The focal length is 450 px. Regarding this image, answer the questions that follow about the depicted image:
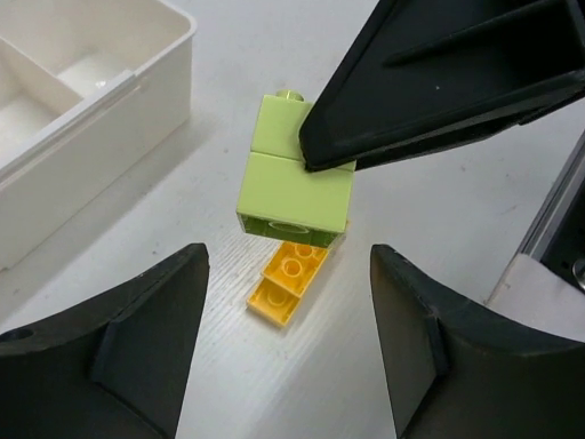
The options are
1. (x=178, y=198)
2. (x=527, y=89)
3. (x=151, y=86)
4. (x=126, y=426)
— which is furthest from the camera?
(x=178, y=198)

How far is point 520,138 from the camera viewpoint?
41.5 cm

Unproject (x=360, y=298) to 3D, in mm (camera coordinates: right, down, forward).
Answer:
(50, 58, 325)

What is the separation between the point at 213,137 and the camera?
14.93 inches

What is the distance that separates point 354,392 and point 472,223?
0.557 feet

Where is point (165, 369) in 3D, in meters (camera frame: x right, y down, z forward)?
(-0.029, 0.035, 0.106)

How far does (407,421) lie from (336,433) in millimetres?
205

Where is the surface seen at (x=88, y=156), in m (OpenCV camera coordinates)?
(-0.135, -0.042, 0.300)

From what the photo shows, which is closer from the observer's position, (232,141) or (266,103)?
(266,103)

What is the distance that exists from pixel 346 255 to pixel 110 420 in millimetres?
272

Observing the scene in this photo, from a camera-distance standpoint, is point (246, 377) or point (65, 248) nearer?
point (246, 377)

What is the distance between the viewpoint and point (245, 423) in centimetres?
28.1

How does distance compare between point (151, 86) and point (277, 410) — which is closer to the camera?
point (277, 410)

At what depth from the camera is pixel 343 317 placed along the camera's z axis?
318mm

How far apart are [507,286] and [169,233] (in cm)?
26.1

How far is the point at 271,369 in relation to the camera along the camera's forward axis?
0.975 feet

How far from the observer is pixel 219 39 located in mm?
436

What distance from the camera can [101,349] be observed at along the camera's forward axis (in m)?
0.074

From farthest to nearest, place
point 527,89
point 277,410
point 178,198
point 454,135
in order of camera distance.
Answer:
point 178,198, point 277,410, point 454,135, point 527,89

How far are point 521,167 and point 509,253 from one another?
0.094 m

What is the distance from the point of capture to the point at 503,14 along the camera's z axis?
119 mm

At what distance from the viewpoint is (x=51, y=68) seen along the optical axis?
1.272 feet

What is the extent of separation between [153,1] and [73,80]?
11.9 cm
